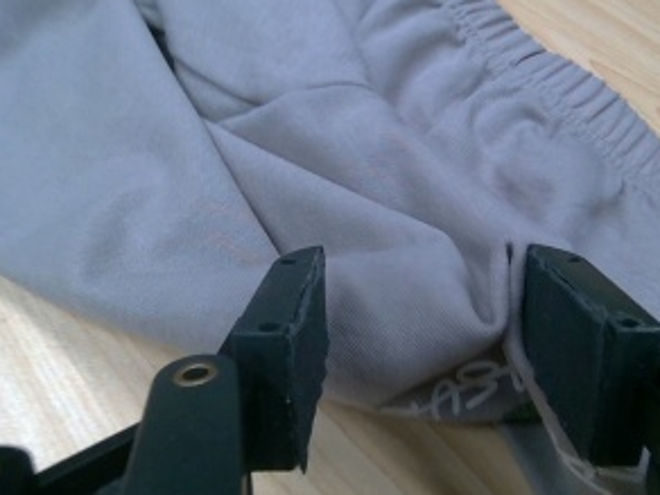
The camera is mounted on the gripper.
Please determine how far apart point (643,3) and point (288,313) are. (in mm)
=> 290 mm
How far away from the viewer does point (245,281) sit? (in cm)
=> 14.3 cm
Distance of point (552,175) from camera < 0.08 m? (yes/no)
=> no
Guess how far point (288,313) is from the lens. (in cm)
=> 7.7 cm
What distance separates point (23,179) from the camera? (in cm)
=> 18.4 cm
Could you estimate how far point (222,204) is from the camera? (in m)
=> 0.168 m
